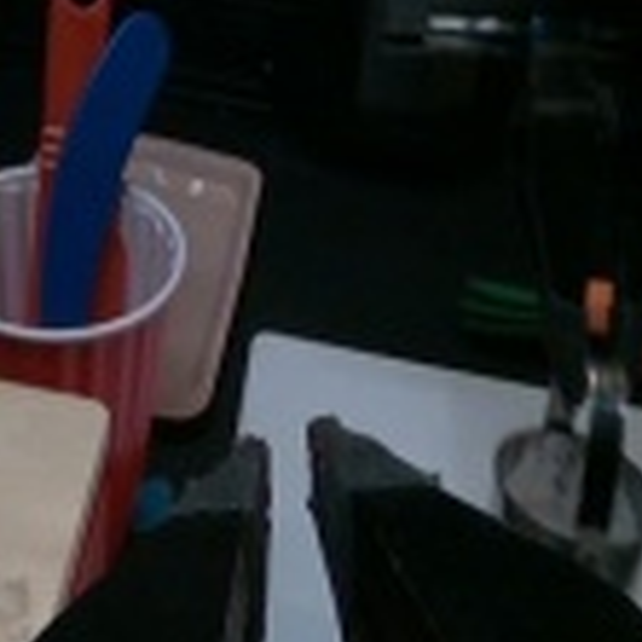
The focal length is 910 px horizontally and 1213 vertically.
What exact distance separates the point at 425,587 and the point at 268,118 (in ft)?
1.963

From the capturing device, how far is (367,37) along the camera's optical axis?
0.631m

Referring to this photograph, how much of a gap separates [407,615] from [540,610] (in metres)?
0.014

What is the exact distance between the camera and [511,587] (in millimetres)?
91

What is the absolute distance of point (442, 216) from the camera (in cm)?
61.4

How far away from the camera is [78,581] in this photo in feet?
0.737

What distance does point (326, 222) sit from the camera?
0.590m

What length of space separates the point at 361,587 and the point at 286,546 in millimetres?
289

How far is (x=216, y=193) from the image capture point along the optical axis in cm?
58.4

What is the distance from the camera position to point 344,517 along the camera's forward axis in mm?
123

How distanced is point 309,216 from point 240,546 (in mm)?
490

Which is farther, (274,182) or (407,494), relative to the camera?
(274,182)

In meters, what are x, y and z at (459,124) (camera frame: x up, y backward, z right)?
(0.107, -0.660, 0.100)

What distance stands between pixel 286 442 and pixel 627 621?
14.29 inches

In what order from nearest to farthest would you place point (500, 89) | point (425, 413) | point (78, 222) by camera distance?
point (78, 222) → point (425, 413) → point (500, 89)

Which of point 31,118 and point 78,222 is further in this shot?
point 31,118

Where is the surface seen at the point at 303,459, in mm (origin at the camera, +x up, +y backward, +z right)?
(-50, -437, -9)

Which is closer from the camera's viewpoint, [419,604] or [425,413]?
[419,604]

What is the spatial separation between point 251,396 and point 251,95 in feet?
0.915

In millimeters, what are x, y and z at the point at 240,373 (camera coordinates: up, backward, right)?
(-21, -477, -43)

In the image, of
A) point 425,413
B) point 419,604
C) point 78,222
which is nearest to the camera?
point 419,604

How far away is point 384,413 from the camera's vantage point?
0.468 metres

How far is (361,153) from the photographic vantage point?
65.1 centimetres
